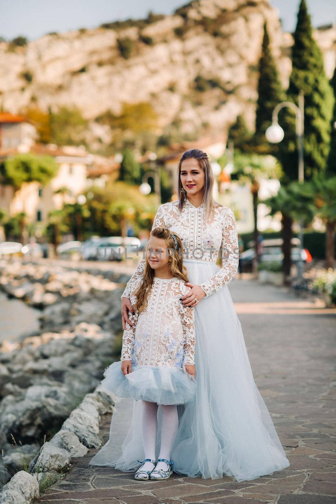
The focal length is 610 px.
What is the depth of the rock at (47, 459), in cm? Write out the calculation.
Edge pixels: (30, 463), (69, 462)
Actual size: about 26.9 cm
Size in the image = sqrt((69 - 30)^2 + (463 - 462)^2) = 39 px
Depth = focal length * actual size / size in the image = 610 * 26.9 / 39 = 420.7 cm
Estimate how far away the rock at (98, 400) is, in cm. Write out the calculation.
Edge pixels: (84, 396), (113, 408)
Actual size: about 30.8 cm
Size in the image = sqrt((113 - 84)^2 + (408 - 396)^2) = 31 px
Depth = focal length * actual size / size in the image = 610 * 30.8 / 31 = 606.1 cm
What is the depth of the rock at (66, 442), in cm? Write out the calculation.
Edge pixels: (55, 434), (86, 454)
Actual size: about 27.4 cm
Size in the image = sqrt((86 - 55)^2 + (454 - 434)^2) = 37 px
Depth = focal length * actual size / size in the image = 610 * 27.4 / 37 = 451.7 cm
